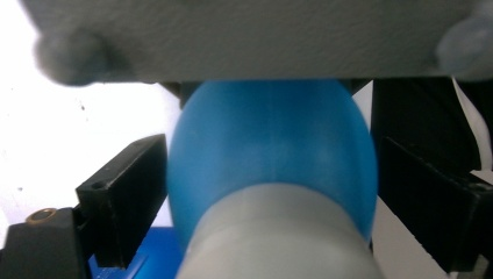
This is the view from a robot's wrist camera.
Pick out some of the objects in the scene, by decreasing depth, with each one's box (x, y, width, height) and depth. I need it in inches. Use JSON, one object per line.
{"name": "black fabric", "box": [372, 78, 108, 96], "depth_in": 12.3}
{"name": "blue plastic object", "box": [88, 228, 95, 51], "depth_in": 10.4}

